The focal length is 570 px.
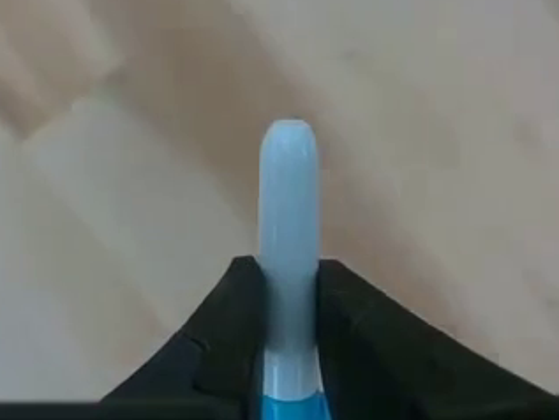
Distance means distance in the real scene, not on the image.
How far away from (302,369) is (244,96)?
0.089 metres

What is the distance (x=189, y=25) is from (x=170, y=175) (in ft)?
0.148

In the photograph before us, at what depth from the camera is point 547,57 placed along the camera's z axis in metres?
0.162

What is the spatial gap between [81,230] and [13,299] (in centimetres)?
3.6

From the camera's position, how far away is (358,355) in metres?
0.079

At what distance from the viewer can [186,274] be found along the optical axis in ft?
0.602

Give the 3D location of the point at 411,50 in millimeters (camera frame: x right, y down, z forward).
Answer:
(37, -45, 162)

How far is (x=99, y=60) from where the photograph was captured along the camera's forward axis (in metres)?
0.164

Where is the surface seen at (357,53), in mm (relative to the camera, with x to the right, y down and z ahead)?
(22, -44, 162)

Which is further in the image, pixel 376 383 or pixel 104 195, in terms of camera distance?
pixel 104 195

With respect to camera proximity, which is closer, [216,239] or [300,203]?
[300,203]

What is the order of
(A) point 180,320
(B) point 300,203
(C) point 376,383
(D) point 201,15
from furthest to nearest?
(A) point 180,320, (D) point 201,15, (B) point 300,203, (C) point 376,383

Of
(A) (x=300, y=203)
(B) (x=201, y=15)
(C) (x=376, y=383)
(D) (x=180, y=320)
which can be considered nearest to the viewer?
(C) (x=376, y=383)

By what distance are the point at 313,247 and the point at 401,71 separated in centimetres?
8.0

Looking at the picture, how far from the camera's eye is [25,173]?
0.574 feet

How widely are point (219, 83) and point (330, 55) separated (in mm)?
33

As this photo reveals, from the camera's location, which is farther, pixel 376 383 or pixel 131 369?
pixel 131 369

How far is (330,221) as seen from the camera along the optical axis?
17.7 centimetres

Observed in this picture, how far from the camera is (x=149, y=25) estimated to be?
0.528 ft

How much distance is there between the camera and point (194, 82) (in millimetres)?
166

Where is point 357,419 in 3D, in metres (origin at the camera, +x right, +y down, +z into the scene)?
(0.010, 0.028, 0.081)

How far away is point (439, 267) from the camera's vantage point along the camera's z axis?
180 mm

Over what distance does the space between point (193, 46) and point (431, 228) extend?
89 millimetres
